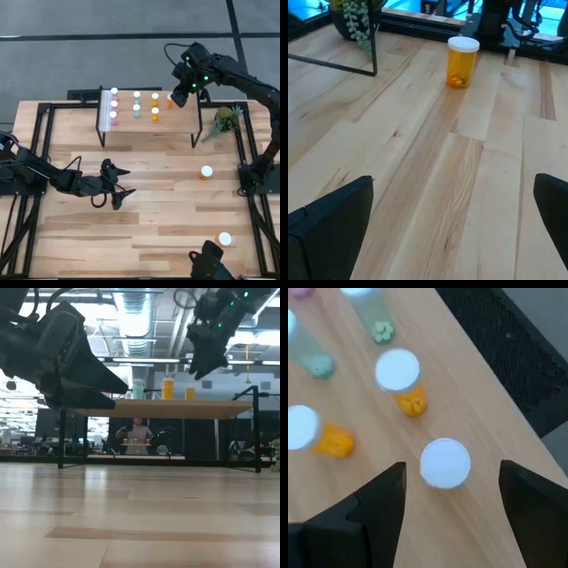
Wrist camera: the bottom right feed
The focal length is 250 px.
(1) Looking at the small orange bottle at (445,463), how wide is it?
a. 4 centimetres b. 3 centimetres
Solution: b
